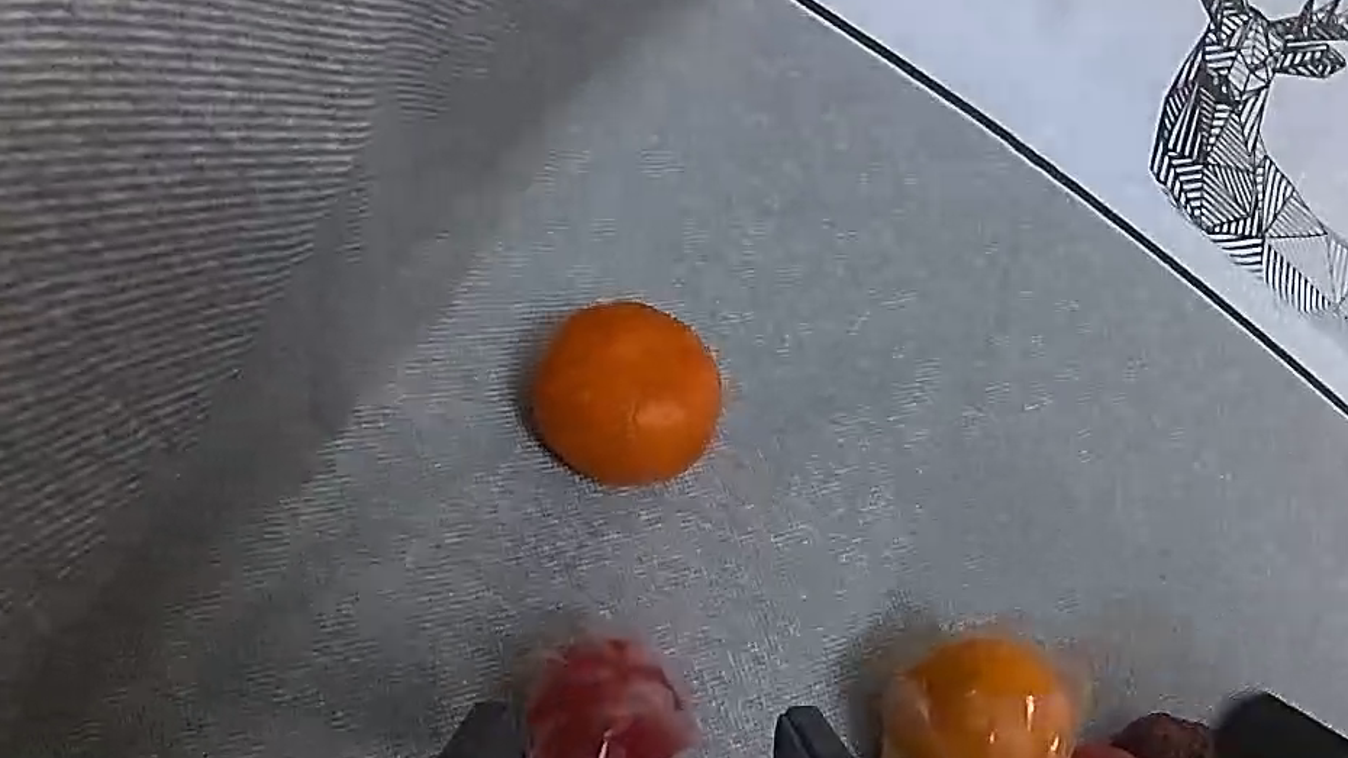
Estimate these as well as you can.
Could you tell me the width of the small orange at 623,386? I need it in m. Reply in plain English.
Probably around 0.038 m.
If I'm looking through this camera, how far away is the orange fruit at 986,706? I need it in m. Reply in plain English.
The depth is 0.196 m.
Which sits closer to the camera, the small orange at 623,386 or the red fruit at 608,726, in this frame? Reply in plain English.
I'd say the red fruit.
